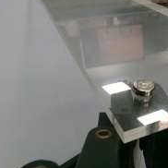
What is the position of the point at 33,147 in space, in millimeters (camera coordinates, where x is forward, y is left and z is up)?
(124, 30, -38)

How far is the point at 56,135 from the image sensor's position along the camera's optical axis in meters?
0.129

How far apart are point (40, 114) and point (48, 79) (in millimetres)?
31

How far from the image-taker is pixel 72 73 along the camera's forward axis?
165mm

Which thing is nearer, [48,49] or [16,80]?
[16,80]

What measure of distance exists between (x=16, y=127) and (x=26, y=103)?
0.062ft

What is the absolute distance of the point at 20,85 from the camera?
0.515ft

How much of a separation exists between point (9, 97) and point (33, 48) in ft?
0.179

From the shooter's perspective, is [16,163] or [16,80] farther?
[16,80]

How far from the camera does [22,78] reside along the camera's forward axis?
0.162 m

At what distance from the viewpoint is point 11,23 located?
0.210 m

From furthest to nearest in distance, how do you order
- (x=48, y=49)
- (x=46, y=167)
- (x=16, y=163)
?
(x=48, y=49), (x=16, y=163), (x=46, y=167)

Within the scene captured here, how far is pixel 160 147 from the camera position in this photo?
74 mm

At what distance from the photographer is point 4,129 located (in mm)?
133

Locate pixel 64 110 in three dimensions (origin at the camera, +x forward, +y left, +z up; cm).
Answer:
(14.2, 1.3, -1.8)

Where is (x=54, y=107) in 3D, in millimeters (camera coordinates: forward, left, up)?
(143, 19, -16)

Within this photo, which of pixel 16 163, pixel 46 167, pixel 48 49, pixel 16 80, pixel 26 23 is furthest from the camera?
pixel 26 23

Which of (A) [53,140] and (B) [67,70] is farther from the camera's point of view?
(B) [67,70]

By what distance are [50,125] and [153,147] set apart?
0.253 ft

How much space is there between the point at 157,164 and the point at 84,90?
0.086 meters

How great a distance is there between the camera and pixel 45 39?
0.636 ft

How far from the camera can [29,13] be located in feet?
0.729
